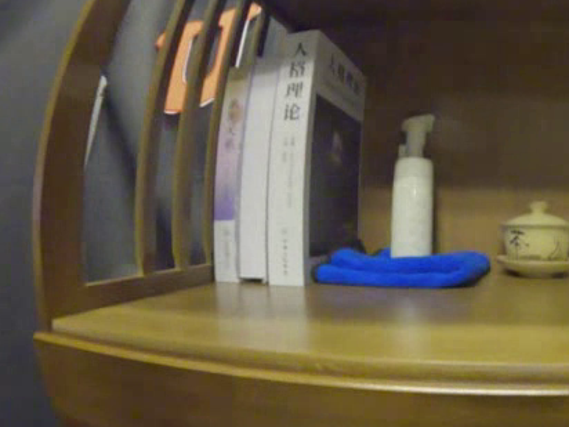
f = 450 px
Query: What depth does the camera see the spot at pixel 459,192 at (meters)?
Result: Around 0.48 m.
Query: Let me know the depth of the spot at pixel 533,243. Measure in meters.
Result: Around 0.37 m.
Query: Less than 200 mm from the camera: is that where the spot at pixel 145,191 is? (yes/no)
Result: No.
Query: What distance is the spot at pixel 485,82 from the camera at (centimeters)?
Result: Around 47 cm.
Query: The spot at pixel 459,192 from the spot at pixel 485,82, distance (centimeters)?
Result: Around 16 cm.
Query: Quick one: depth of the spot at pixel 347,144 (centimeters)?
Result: Around 50 cm.
